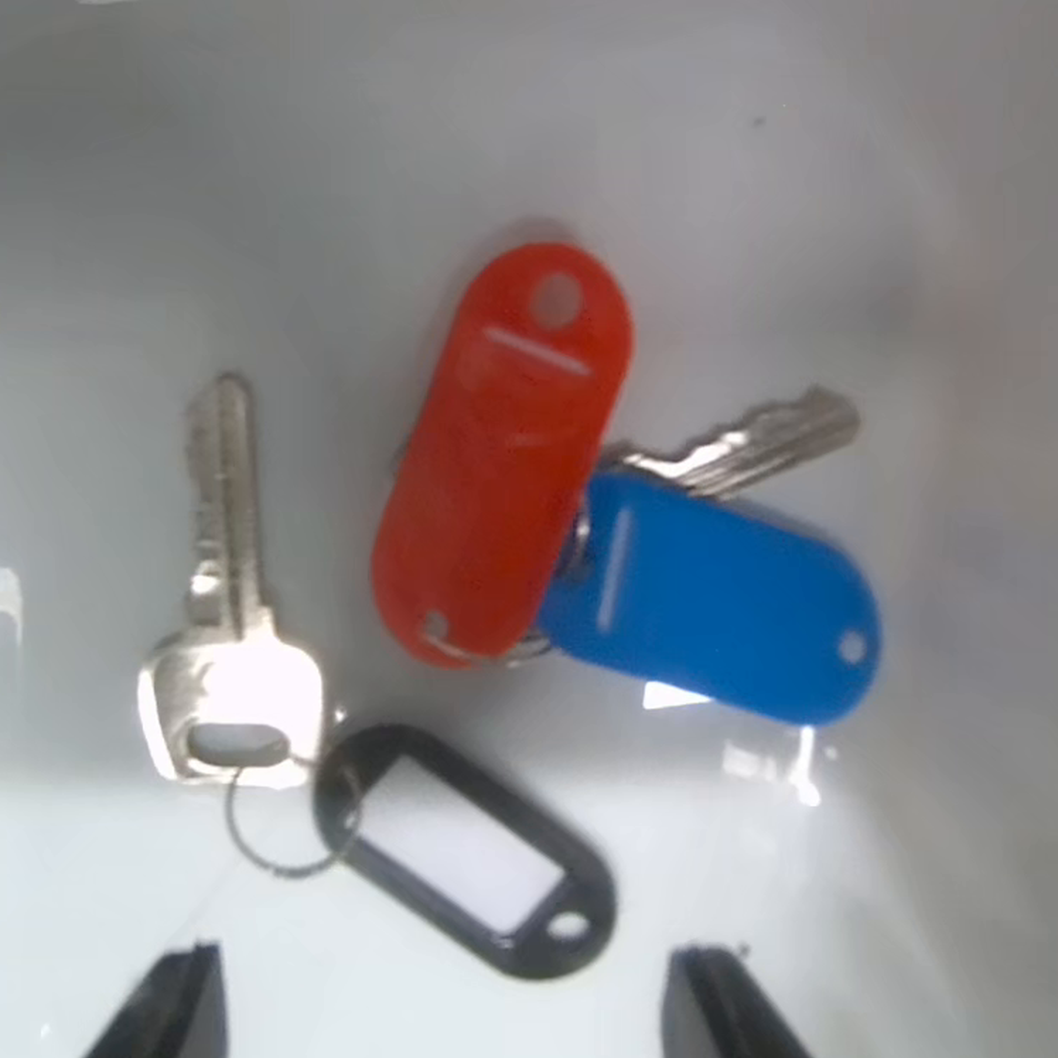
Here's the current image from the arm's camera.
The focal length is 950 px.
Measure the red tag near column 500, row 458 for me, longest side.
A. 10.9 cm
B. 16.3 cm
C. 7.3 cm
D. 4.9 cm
D. 4.9 cm
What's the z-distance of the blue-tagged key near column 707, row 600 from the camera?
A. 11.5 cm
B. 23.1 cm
A. 11.5 cm
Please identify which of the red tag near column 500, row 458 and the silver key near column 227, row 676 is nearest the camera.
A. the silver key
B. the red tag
B. the red tag
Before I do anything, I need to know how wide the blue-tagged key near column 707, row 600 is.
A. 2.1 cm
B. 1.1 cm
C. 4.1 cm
A. 2.1 cm
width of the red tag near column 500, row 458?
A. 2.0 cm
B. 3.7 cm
A. 2.0 cm
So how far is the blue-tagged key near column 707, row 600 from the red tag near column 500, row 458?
3.1 cm
